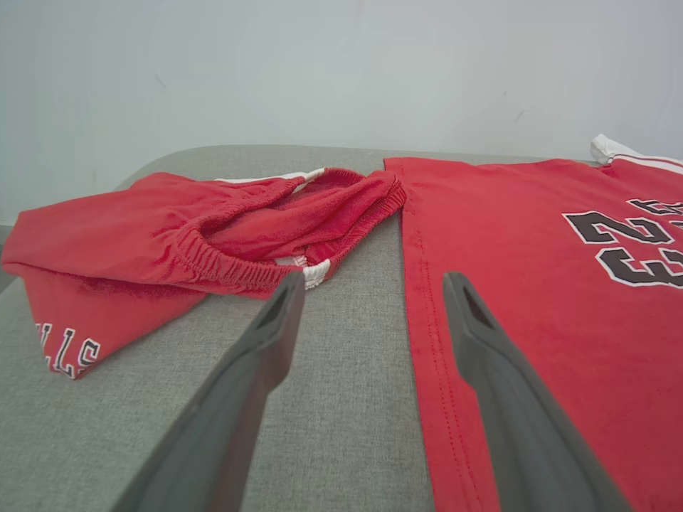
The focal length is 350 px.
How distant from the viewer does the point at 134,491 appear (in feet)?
0.18

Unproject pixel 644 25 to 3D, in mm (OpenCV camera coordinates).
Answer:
(424, -324, 429)

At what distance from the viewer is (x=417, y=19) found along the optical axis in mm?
461

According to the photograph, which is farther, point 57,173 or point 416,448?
point 57,173

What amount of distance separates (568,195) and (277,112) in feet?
1.48

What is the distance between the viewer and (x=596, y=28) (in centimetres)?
44.0

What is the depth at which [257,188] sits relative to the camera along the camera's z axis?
274mm

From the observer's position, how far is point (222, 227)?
0.722 ft

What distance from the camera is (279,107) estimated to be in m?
0.56

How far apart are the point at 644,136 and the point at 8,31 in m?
1.03

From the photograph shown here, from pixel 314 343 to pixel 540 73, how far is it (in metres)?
0.54

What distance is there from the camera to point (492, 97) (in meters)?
0.52

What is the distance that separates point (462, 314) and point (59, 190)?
0.88 m

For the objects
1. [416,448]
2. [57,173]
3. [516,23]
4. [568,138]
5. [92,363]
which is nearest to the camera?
[416,448]

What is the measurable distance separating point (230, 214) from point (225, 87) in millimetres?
421

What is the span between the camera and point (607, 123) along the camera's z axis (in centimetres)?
52.1

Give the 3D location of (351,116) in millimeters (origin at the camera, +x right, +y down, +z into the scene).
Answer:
(14, -229, 561)

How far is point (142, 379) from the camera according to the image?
18.7cm

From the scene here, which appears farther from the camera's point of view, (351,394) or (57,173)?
(57,173)

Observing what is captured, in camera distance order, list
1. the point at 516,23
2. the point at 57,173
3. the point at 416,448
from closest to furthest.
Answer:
the point at 416,448 → the point at 516,23 → the point at 57,173

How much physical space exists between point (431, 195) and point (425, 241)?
0.222 ft

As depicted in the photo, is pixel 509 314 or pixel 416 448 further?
pixel 509 314

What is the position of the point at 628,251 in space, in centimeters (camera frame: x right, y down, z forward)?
(20.5, -0.3, 23.1)
